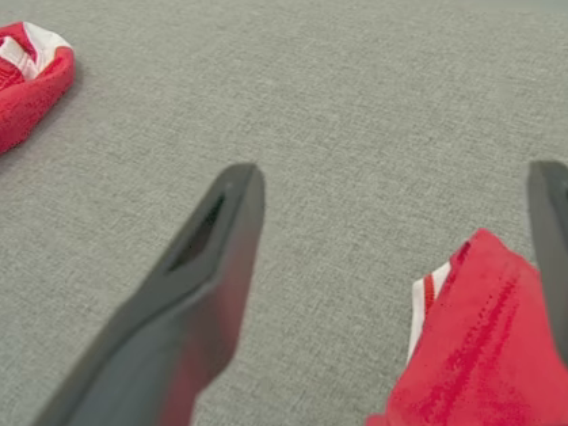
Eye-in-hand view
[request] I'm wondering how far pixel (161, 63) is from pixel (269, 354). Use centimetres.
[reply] 22.5 cm
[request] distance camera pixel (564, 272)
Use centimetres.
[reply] 8.6 cm
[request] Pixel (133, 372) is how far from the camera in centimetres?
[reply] 7.7 cm
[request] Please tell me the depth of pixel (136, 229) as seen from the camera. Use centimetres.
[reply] 32.6 cm
